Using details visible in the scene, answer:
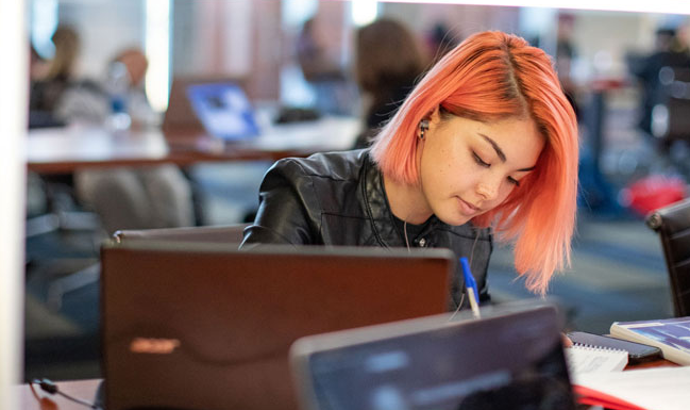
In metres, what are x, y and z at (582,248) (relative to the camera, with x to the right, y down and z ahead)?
(1.41, 0.26, 5.04)

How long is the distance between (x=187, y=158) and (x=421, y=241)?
1.84 m

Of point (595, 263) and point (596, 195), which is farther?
point (596, 195)

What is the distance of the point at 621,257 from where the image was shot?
4.84m

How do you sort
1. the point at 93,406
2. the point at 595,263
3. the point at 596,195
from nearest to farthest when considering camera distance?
the point at 93,406, the point at 595,263, the point at 596,195

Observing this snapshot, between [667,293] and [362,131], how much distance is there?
190cm

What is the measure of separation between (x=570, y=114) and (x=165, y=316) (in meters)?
0.87

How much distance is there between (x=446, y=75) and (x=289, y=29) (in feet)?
24.6

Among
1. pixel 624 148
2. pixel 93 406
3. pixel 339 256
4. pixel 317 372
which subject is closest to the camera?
pixel 317 372

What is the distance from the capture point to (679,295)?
1.80 m

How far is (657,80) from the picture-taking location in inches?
284

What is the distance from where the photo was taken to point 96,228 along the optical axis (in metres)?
4.28

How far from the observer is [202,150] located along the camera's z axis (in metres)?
3.32

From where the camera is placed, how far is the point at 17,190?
653 millimetres

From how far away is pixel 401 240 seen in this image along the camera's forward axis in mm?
1555

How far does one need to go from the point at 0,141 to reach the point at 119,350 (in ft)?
0.91

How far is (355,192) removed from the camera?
1.55 meters

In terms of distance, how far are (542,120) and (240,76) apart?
283 centimetres

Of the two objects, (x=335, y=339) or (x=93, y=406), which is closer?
(x=335, y=339)

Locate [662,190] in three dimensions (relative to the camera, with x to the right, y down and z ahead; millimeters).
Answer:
(2163, -101, 5749)

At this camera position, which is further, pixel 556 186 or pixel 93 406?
pixel 556 186

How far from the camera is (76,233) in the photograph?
12.9 ft

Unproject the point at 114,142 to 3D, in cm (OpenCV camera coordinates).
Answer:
(-94, -26, 347)
